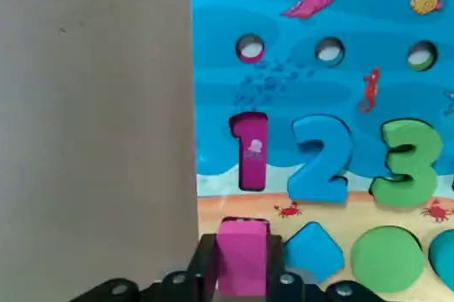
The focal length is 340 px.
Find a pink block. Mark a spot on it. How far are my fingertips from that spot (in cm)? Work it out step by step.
Where the fingertips would meet: pixel (243, 252), depth ≈ 15.6 cm
Pink block: pixel (242, 255), depth ≈ 14.5 cm
Forward = object depth − fingertip depth = 14.5 − 15.6 = -1.1 cm
Right of the fingertips ≈ 0.0 cm
Down from the fingertips ≈ -0.2 cm
Total distance = √(forward² + right² + down²) = √((-1.1)² + 0.0² + (-0.2)²) = 1.1 cm
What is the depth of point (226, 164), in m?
0.148
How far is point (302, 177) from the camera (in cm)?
14.4
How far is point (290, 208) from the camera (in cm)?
15.2
